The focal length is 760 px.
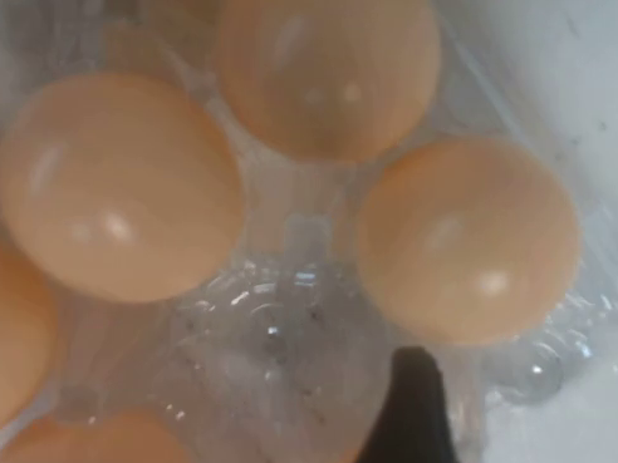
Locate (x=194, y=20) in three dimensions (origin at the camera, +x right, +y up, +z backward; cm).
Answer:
(-2.4, 4.4, -16.2)

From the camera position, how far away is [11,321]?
14.6 cm

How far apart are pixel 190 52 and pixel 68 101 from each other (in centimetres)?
3.8

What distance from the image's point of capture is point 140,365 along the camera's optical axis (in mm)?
176

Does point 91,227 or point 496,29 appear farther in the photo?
point 496,29

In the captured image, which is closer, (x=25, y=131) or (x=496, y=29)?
(x=25, y=131)

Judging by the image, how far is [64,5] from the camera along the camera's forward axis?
0.162 m

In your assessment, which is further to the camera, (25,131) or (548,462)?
(548,462)

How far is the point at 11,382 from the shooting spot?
0.478 ft

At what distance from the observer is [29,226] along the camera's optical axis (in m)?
0.134

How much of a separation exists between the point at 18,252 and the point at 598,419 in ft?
0.504

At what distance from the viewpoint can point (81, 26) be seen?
16.2 cm

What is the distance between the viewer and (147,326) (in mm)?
176

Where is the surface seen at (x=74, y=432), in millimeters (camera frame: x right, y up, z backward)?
(-47, -41, -155)

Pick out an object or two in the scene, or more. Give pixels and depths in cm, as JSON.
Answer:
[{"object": "egg box", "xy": [596, 424], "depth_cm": 20.5}]

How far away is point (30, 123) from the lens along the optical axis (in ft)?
0.436

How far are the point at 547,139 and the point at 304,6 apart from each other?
0.088 metres

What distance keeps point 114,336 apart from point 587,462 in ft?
0.430
